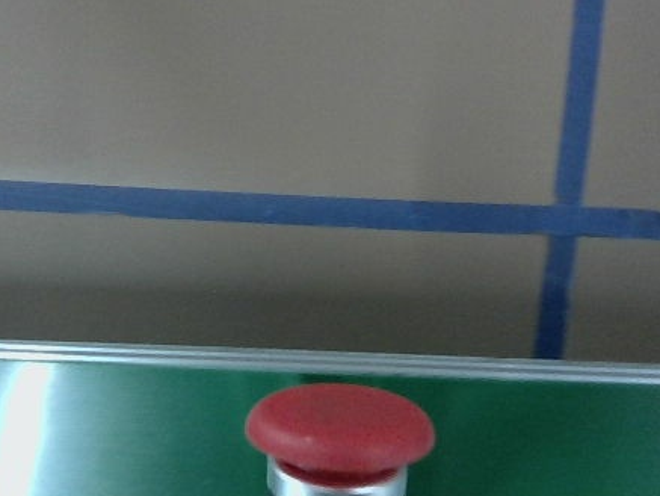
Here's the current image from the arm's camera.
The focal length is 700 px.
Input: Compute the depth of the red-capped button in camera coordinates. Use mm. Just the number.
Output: 141
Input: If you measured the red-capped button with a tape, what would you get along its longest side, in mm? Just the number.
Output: 40
